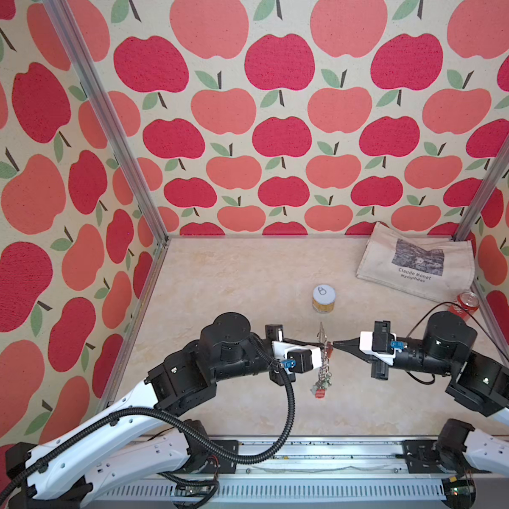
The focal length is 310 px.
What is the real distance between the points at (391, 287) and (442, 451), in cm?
52.6
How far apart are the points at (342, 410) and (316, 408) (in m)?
0.07
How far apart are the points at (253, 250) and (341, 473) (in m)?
0.77
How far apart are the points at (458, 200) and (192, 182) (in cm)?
96.9
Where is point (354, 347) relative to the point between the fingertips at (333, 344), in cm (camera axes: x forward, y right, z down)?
-3.2, 3.4, -0.3
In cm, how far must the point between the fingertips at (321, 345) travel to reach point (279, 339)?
10.3
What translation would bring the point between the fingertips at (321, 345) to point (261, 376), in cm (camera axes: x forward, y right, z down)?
-5.8, -10.8, 3.8
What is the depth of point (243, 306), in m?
1.04
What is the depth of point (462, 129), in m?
0.96
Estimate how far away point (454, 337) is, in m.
0.47
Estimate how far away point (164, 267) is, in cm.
115.4
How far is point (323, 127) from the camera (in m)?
0.96
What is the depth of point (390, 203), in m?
1.17
